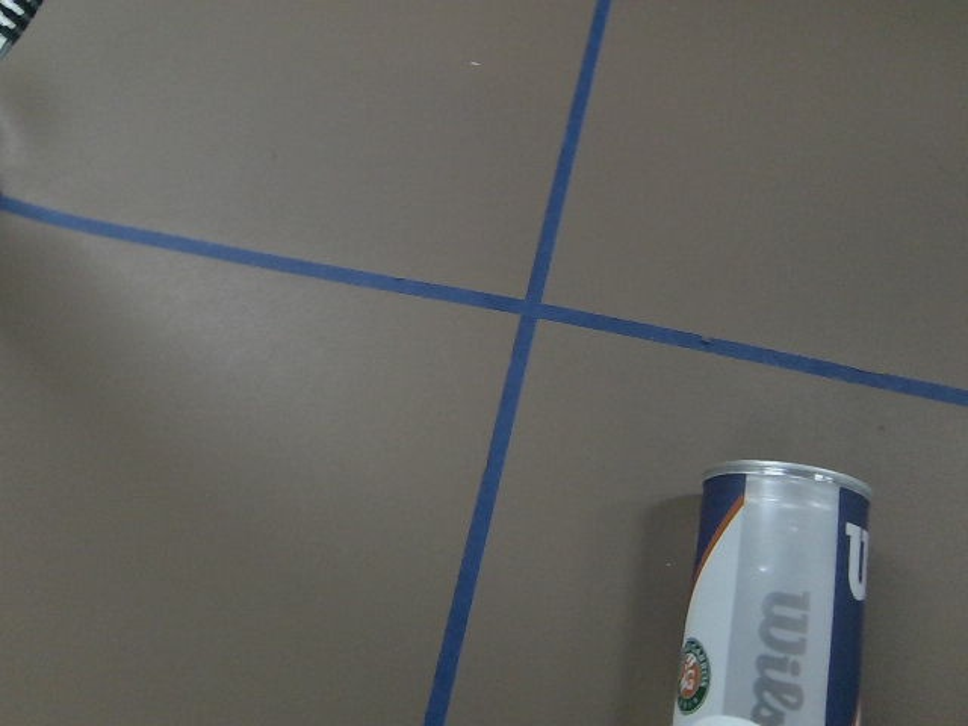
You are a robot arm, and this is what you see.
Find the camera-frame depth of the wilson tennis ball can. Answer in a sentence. The distance from the camera to the wilson tennis ball can is 29.5 cm.
